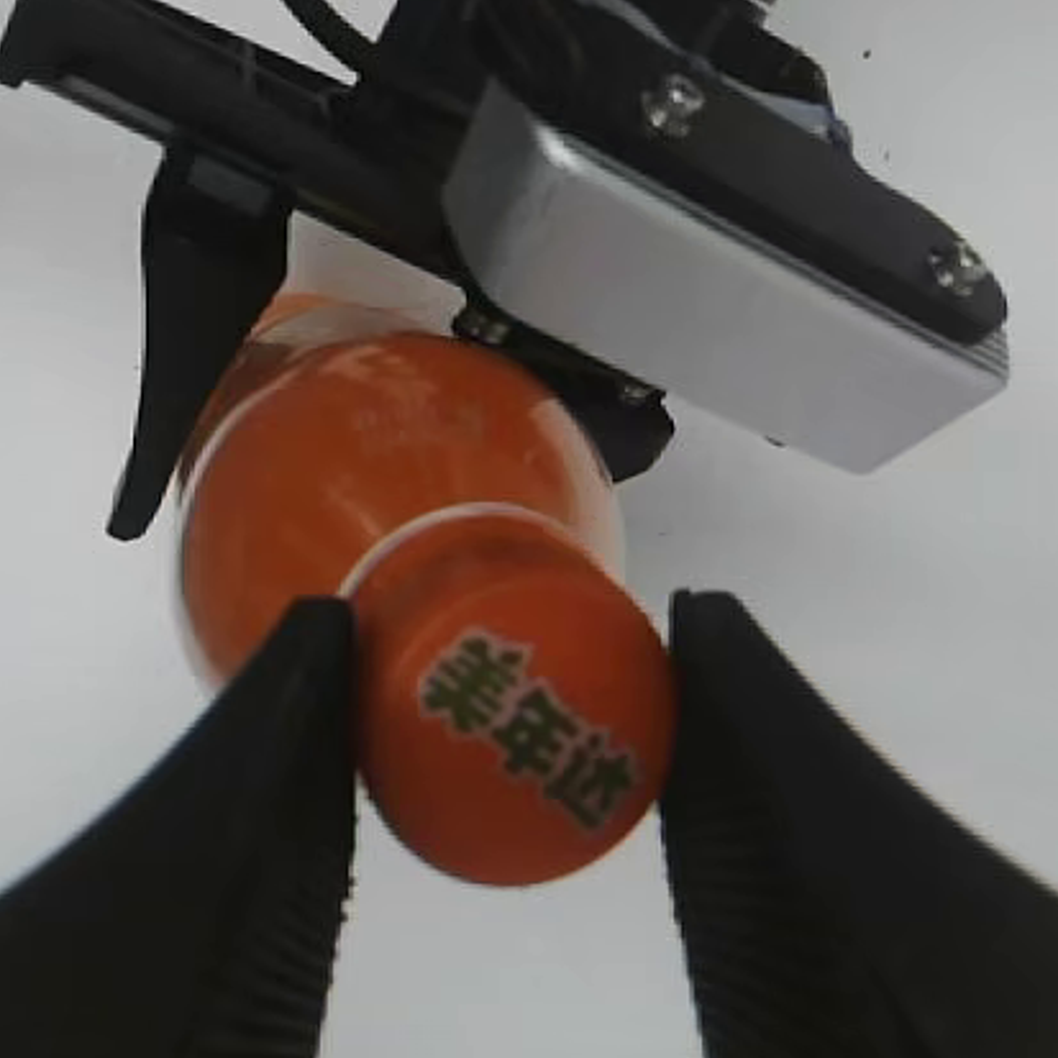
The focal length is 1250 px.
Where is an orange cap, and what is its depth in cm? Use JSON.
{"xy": [513, 675], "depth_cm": 11.0}
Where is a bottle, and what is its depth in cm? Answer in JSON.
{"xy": [377, 459], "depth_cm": 15.4}
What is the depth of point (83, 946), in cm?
6.7
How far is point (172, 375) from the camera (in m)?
0.223
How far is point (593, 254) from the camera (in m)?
0.143
